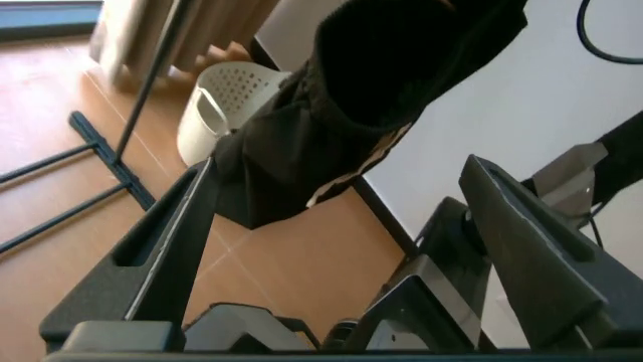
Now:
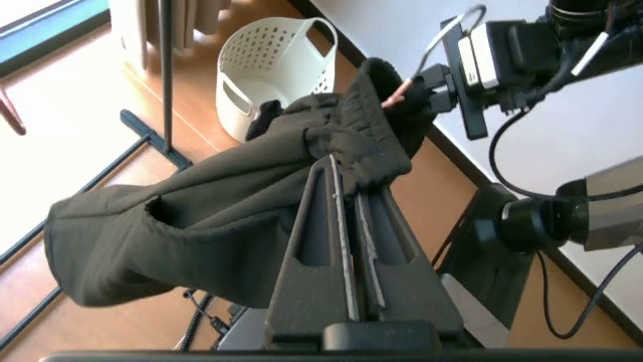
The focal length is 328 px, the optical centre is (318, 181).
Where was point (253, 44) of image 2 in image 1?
[228, 84]
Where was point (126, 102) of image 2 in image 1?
[81, 106]
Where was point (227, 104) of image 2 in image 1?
[194, 122]
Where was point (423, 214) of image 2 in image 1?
[364, 277]
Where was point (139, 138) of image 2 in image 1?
[85, 142]
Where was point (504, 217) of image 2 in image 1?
[468, 219]
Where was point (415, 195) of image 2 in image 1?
[357, 258]
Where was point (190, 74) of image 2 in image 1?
[157, 103]
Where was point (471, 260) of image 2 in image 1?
[444, 251]
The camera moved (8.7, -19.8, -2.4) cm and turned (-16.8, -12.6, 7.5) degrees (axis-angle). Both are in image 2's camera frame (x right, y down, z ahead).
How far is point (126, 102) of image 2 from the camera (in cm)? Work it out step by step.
Match in image 1: (81, 106)
Lens distortion: small
With the camera's turn undone = (81, 106) rotated by (16.8, 12.6, -7.5) degrees = (148, 40)
Parallax in y = 40 - 102 = -62 px
Pixels from centre = 40 - 181 = -141 px
Depth = (focal length · move down - pixels from centre · move ahead) / parallax = (328 · (-19.8) - (-141) · (-2.4)) / (-62) = (-6494.4 - 338.4) / (-62) = -6832.8 / (-62) = 110.2 cm
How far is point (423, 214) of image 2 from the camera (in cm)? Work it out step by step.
Match in image 1: (364, 277)
Lens distortion: small
With the camera's turn undone = (364, 277) rotated by (16.8, 12.6, -7.5) degrees = (444, 169)
Parallax in y = 169 - 214 = -45 px
Pixels from centre = 169 - 181 = -12 px
Depth = (focal length · move down - pixels from centre · move ahead) / parallax = (328 · (-19.8) - (-12) · (-2.4)) / (-45) = (-6494.4 - 28.8) / (-45) = -6523.2 / (-45) = 145.0 cm
